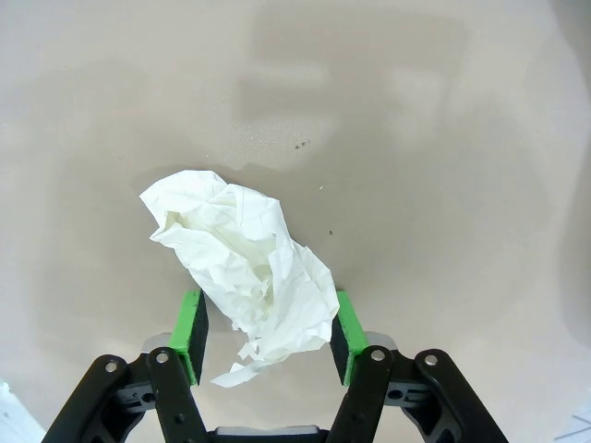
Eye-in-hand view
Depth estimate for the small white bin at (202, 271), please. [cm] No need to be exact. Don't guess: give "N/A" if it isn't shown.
N/A
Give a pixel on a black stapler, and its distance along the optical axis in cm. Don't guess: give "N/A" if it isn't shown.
N/A
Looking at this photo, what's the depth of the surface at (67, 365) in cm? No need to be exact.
Depth: 20 cm.
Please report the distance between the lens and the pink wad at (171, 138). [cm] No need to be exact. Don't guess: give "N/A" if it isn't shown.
N/A
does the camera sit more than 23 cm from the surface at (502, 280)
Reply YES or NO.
NO
